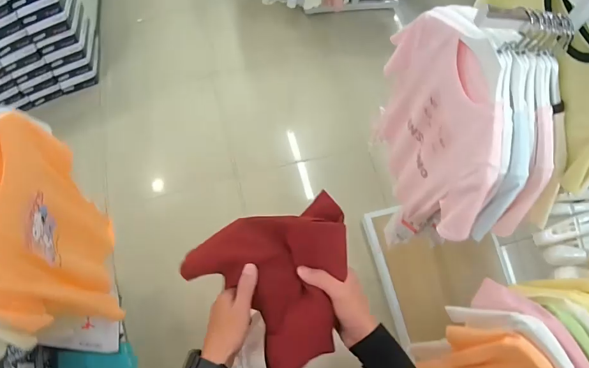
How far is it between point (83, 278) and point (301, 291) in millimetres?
653

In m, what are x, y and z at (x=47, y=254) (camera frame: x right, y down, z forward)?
(-0.535, 0.127, 0.717)

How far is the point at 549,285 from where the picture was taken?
597mm

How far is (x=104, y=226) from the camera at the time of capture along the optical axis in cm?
102.2

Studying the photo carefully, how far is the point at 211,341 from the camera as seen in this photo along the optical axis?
0.438 m

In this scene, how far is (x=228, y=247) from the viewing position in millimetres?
476

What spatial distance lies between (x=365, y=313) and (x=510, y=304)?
0.315 meters

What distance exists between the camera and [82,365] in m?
1.103

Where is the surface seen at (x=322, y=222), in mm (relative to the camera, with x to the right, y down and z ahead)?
(33, 45, 460)

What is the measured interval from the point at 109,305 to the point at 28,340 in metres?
0.315

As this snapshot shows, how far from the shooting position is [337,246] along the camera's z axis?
1.508 feet

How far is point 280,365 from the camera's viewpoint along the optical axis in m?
0.422

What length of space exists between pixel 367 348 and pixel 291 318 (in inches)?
4.02

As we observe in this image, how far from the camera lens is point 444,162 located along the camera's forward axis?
75.2cm

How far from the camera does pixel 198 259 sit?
0.514 meters

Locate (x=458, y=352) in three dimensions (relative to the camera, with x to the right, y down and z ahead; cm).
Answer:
(31.1, 30.3, 63.8)
